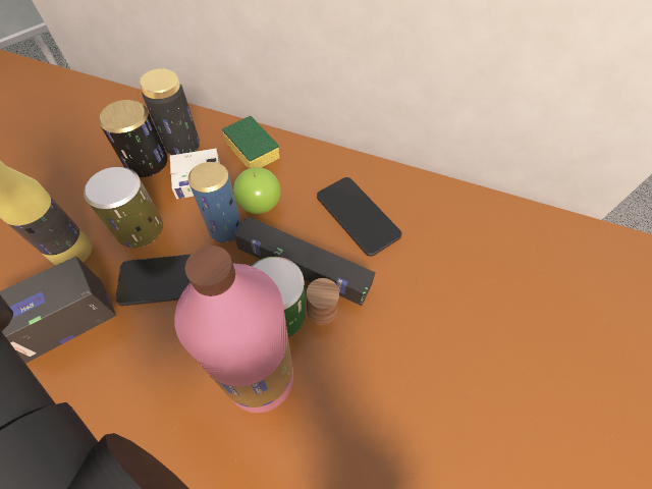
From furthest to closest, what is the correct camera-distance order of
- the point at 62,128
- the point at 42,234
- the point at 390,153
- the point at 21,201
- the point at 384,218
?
the point at 390,153 → the point at 62,128 → the point at 384,218 → the point at 42,234 → the point at 21,201

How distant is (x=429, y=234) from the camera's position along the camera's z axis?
652 millimetres

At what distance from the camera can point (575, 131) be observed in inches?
32.14

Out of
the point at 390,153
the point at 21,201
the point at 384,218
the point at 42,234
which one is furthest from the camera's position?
the point at 390,153

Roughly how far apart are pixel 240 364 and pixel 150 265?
13.88 inches

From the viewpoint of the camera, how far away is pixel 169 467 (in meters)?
0.470

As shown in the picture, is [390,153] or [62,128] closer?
[62,128]

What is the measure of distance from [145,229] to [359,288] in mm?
329

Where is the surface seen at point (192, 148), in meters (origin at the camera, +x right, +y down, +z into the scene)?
(-0.239, -0.172, 0.711)

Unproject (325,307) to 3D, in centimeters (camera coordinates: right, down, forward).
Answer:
(-0.1, 8.1, 51.6)

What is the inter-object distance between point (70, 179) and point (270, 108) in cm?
53.2

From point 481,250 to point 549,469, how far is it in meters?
0.307

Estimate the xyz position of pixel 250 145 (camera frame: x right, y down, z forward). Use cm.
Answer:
(-13.3, -17.4, 69.6)

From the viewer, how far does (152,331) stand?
1.815ft

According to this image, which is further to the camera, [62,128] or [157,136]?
[62,128]

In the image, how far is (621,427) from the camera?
1.668ft

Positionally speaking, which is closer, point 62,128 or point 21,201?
point 21,201

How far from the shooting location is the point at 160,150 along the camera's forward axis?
67.8 centimetres

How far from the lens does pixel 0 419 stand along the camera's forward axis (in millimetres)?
179

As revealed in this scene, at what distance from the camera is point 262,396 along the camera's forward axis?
0.428 m

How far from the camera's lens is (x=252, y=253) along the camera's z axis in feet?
2.012

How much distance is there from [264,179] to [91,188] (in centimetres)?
23.7

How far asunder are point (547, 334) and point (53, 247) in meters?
0.705
